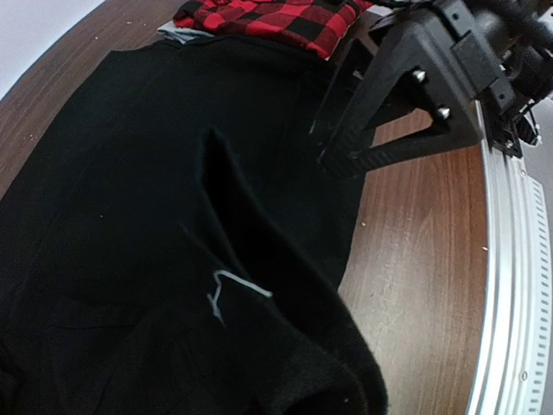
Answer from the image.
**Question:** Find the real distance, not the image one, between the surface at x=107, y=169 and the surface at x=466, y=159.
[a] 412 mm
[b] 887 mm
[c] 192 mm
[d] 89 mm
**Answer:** a

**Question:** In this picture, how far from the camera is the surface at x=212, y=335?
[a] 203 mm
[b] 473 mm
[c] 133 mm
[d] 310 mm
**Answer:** a

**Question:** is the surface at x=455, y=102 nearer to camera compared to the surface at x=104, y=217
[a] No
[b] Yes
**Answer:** b

